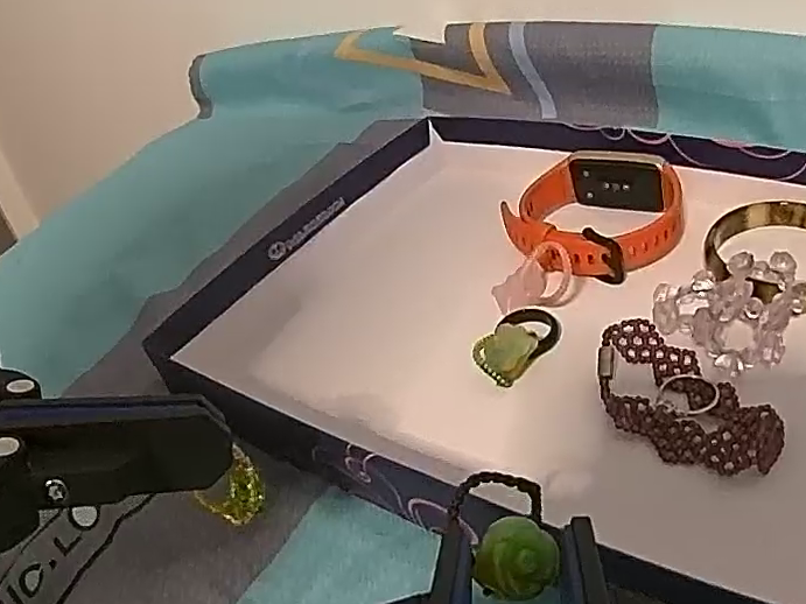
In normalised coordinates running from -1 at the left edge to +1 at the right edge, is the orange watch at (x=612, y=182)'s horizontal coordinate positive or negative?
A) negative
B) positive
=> B)
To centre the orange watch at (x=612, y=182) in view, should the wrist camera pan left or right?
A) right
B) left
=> A)
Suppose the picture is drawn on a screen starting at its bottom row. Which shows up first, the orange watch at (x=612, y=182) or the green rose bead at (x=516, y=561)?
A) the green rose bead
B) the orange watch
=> A)
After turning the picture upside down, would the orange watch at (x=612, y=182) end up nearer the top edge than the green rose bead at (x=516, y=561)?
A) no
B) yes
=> A)
